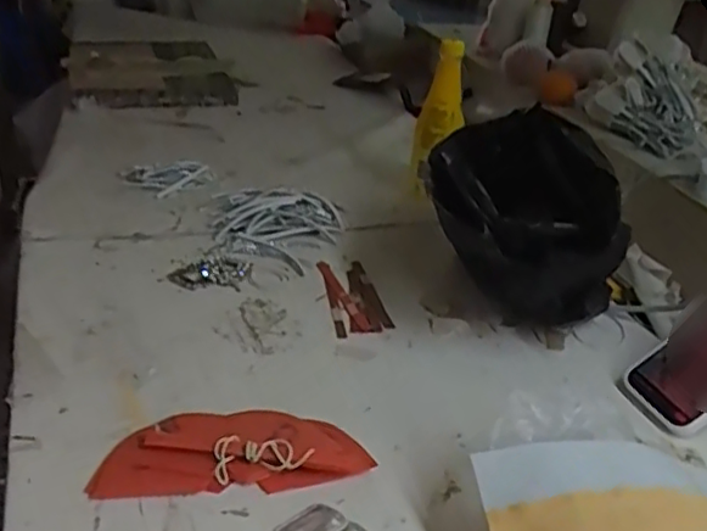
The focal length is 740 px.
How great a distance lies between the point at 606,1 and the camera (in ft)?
5.042

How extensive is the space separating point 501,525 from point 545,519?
0.029 m

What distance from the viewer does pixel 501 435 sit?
0.526 meters

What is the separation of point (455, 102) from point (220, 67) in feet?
2.309

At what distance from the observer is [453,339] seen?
73.0cm

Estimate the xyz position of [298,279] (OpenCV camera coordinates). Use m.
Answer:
(-0.061, 0.016, 0.823)

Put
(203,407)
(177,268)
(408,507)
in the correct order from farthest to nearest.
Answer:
(177,268), (203,407), (408,507)

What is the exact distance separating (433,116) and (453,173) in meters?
0.212

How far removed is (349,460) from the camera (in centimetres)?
56.5

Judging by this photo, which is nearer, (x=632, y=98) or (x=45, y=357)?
(x=45, y=357)

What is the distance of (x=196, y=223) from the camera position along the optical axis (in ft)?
3.024

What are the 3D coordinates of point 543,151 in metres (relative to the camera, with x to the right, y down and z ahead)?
(0.201, -0.121, 0.784)

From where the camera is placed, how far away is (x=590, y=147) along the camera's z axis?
758mm

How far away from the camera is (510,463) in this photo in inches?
19.76

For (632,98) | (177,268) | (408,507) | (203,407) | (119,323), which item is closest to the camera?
(408,507)

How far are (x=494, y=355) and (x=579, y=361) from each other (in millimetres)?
87

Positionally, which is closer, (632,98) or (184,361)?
(184,361)

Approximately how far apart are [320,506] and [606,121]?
2.630ft

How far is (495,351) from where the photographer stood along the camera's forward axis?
713mm

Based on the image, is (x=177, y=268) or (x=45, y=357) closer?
(x=45, y=357)

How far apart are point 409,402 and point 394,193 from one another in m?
0.464

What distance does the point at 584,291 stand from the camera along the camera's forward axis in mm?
699

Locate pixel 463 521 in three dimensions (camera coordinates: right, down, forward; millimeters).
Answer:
(78, 183, 530)
